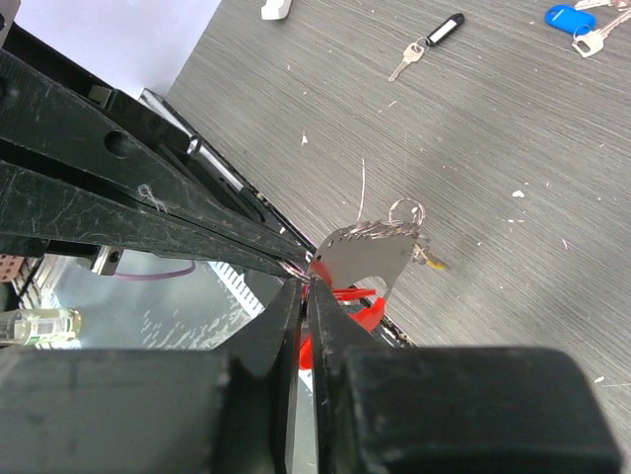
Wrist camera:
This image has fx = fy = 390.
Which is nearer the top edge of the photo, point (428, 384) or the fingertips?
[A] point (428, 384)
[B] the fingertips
B
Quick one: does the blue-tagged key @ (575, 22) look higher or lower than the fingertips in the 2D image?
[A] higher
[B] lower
A
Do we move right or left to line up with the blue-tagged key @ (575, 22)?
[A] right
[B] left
A
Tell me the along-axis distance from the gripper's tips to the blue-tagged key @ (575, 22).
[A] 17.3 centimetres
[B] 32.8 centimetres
B
